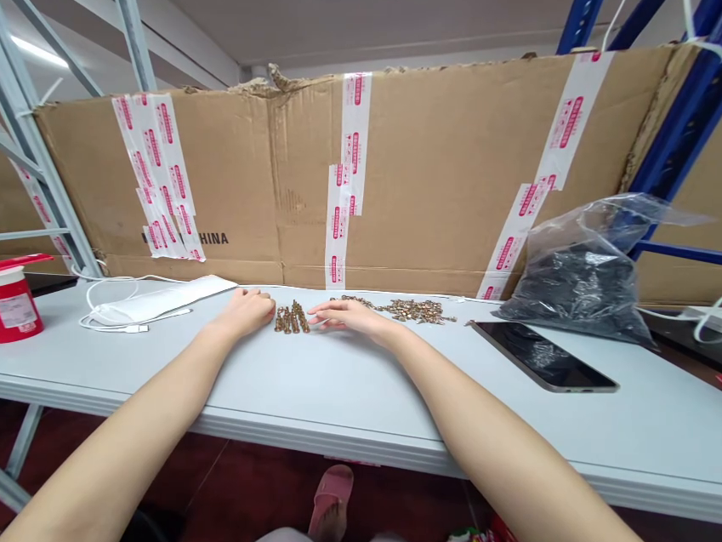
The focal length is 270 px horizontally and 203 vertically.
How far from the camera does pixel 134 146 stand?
481mm

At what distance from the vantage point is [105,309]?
40.5cm

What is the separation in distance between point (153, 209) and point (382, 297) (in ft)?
1.85

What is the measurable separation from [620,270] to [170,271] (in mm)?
860

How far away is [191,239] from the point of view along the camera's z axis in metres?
0.57

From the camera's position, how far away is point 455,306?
0.54m

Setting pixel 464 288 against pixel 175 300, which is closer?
pixel 175 300

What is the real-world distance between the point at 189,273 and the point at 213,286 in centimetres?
12.0

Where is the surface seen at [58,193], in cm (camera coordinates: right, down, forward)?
(-67.6, -23.1, 50.9)

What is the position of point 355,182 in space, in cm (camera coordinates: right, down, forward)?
(-1.5, -21.6, 50.7)

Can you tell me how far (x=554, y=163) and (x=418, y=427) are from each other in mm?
546

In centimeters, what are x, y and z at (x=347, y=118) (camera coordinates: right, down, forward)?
(-2.6, -33.5, 46.4)

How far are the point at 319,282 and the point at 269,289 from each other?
0.385 feet

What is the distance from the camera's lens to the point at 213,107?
46.0 centimetres

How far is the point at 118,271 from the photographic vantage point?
24.36 inches

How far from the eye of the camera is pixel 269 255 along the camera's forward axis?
1.906ft

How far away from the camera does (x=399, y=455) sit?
23.3cm

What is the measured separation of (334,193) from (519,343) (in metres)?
0.50

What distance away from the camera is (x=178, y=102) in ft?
1.49
